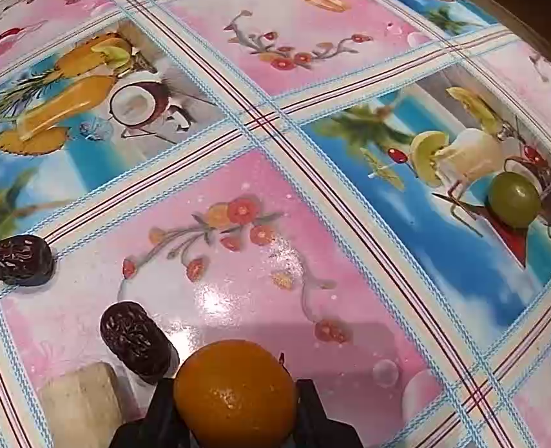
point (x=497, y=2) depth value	28 centimetres
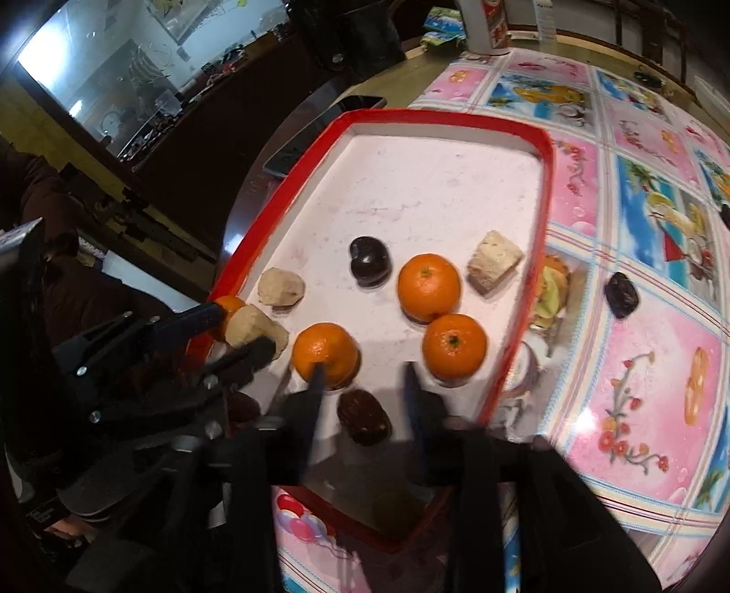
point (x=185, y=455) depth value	6 centimetres
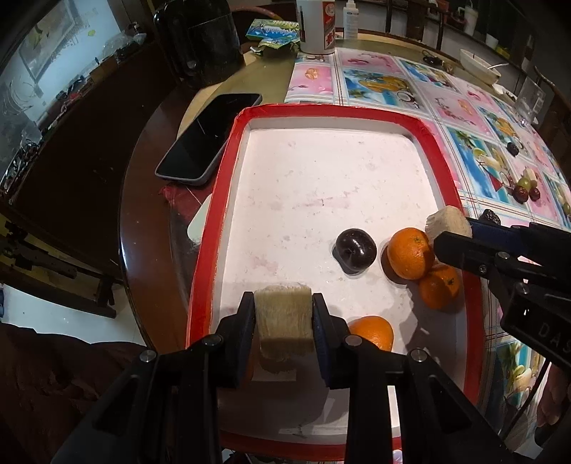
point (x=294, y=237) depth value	17 centimetres
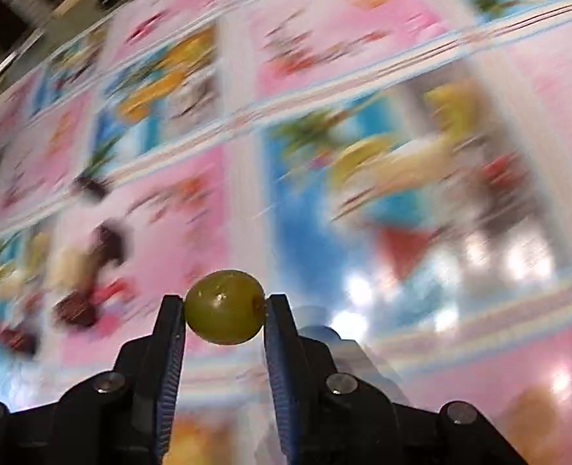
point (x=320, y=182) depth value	20 centimetres
